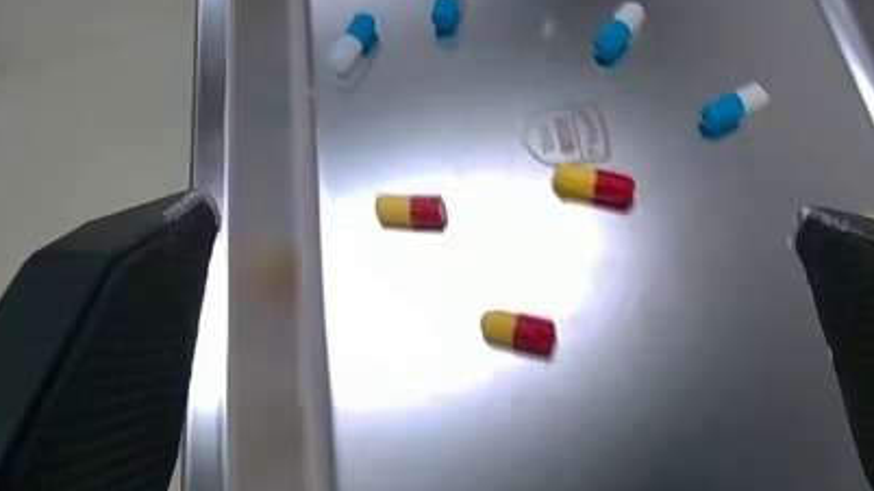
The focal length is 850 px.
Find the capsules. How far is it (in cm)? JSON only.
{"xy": [596, 185], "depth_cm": 23.2}
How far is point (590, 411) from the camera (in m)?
0.209
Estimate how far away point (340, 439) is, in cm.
20.6
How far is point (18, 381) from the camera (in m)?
0.060
